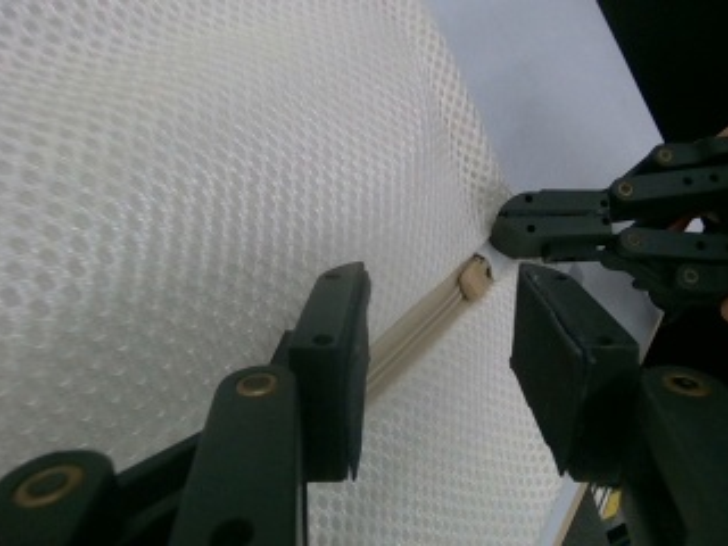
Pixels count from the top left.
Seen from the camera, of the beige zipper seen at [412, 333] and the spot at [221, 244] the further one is the beige zipper seen at [412, 333].
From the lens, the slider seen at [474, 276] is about one hundred sixty-eight millimetres away.
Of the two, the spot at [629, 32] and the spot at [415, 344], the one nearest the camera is the spot at [415, 344].
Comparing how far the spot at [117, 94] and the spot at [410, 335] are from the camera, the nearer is the spot at [117, 94].
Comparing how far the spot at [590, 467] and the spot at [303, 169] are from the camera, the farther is the spot at [303, 169].
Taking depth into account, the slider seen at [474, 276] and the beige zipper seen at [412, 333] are thirty-six millimetres apart.
